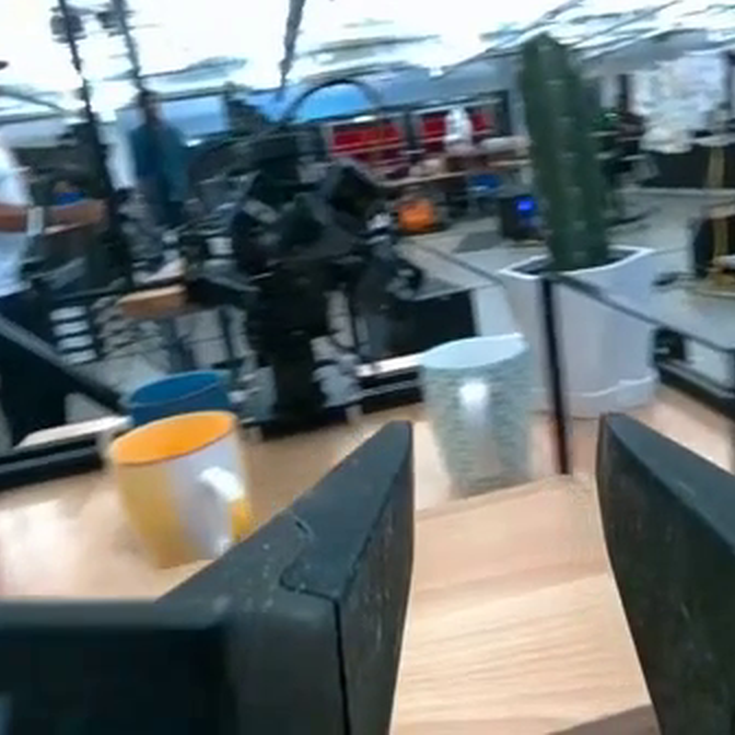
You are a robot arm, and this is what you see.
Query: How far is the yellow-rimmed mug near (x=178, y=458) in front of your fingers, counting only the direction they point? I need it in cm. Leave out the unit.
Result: 31.3
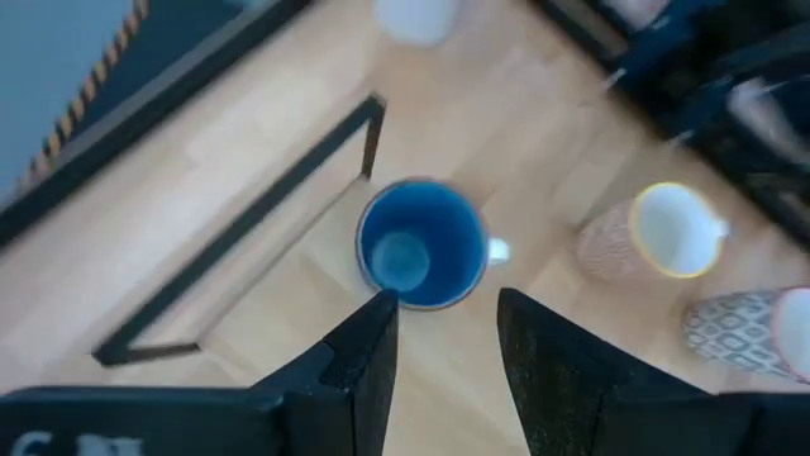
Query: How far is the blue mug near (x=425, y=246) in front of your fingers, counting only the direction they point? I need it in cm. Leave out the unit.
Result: 21.9
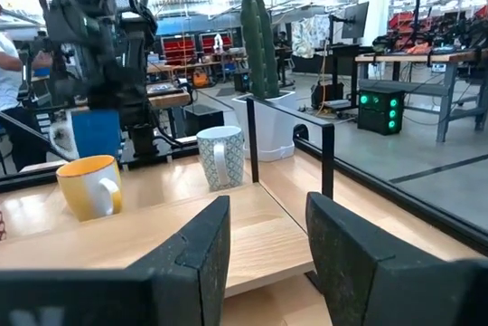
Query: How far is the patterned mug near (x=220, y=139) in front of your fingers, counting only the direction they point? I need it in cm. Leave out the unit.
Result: 41.6
